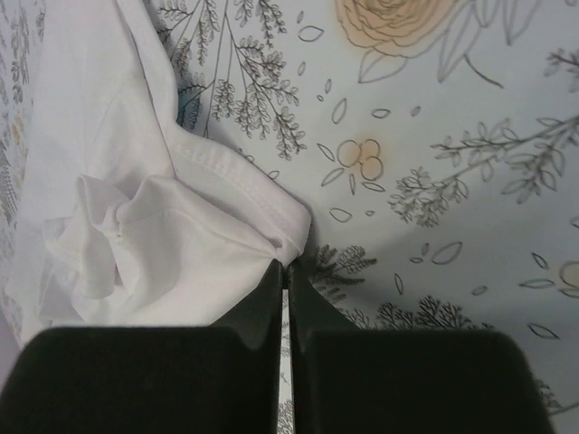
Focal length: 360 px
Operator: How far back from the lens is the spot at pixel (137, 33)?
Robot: 0.170 m.
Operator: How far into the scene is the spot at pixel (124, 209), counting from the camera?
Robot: 0.175 m.
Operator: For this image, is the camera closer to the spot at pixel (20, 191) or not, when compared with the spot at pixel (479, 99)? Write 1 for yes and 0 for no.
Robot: 0
